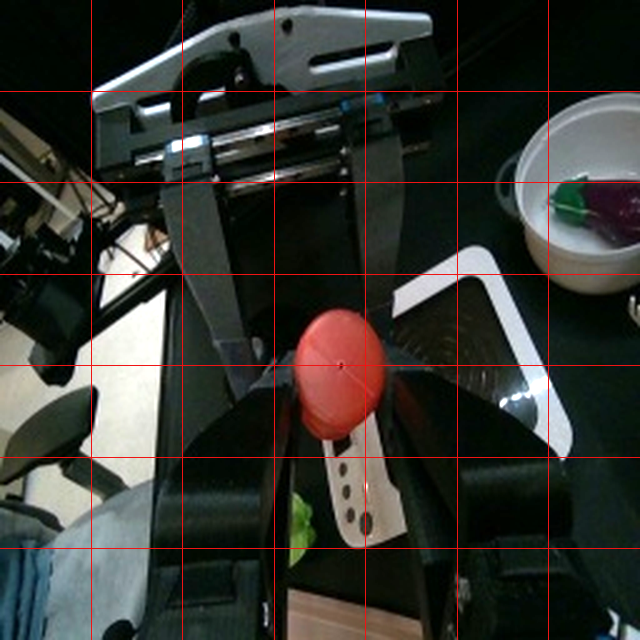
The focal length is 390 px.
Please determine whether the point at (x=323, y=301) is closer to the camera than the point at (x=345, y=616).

No

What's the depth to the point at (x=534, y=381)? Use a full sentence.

The estimated depth of the point at (x=534, y=381) from the camera is 26.1cm.

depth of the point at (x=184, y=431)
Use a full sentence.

Looking through the camera, the point at (x=184, y=431) is about 41.3cm away.

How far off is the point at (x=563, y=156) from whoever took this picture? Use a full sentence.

The z-distance from the camera to the point at (x=563, y=156) is 29.9cm.

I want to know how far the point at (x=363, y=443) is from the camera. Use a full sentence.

The camera sees the point at (x=363, y=443) at a depth of 29.9cm.

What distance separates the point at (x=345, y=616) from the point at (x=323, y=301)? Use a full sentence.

In the real scene, the point at (x=345, y=616) and the point at (x=323, y=301) are separated by 20.8cm, point to point.

